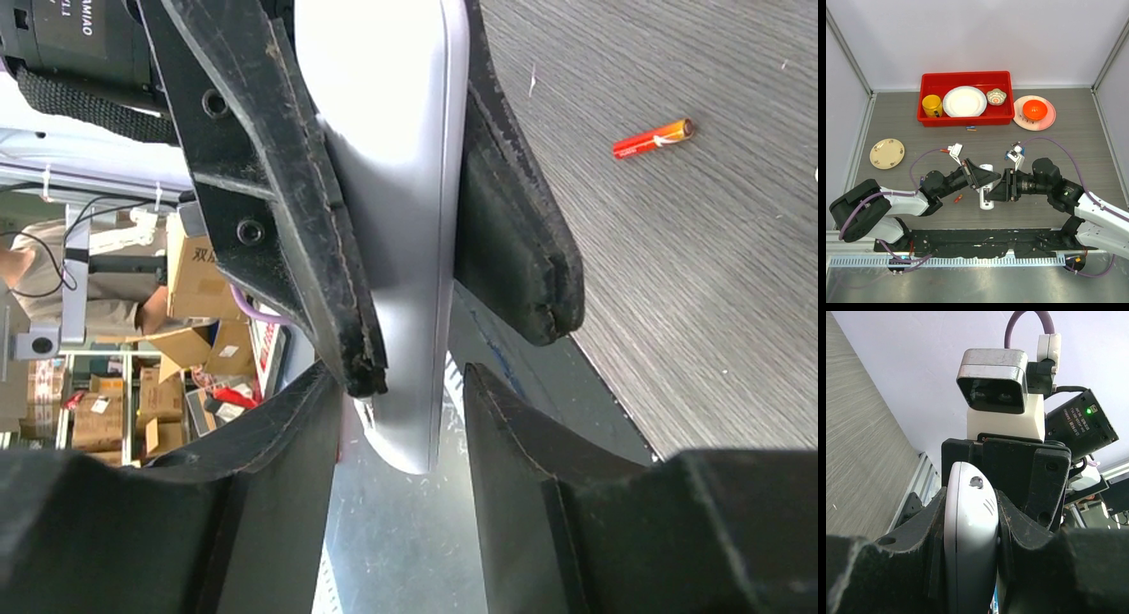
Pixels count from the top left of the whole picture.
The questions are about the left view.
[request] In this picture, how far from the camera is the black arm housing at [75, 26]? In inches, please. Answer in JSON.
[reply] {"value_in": 6.3}
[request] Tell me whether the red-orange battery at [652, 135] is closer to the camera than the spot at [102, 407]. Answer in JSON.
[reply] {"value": true}
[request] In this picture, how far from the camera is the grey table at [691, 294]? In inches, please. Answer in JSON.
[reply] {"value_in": 10.0}
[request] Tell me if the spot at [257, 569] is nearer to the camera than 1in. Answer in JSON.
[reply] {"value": false}
